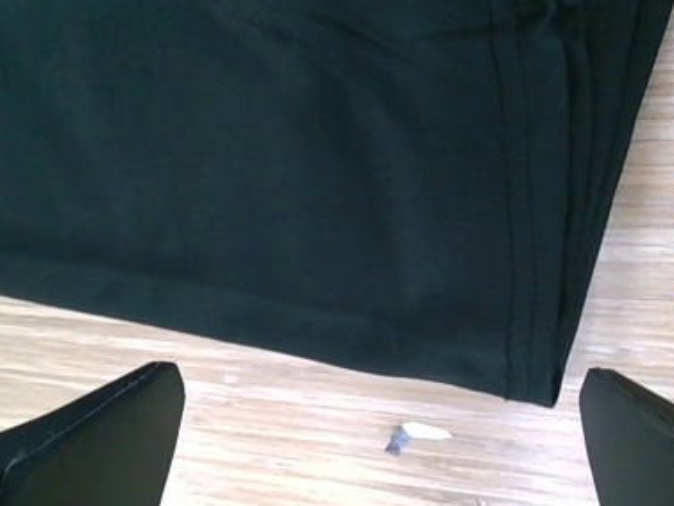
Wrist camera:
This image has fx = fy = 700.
Point (43,478) and point (324,22) differ in depth, and the closer of them is point (43,478).
Weighing point (655,253) against point (340,244) for camera distance, the nearer is point (655,253).
The distance of point (539,140) from point (43,478) is about 5 inches.
The range from the camera to point (369,421) is 10 inches.
Point (539,140) lies at roughly 7 inches from the camera.
